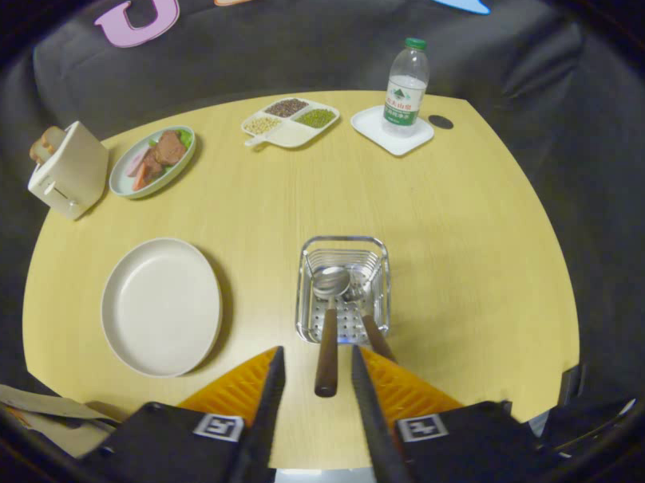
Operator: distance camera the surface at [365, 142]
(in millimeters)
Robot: 435 millimeters.
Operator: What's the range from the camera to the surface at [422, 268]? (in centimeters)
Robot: 33.4 centimeters.
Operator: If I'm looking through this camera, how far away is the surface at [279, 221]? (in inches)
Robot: 14.7 inches.
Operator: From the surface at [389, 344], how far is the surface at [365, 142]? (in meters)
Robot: 0.379 meters.
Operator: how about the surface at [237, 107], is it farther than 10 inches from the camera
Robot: Yes.
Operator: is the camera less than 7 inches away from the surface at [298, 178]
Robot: No.
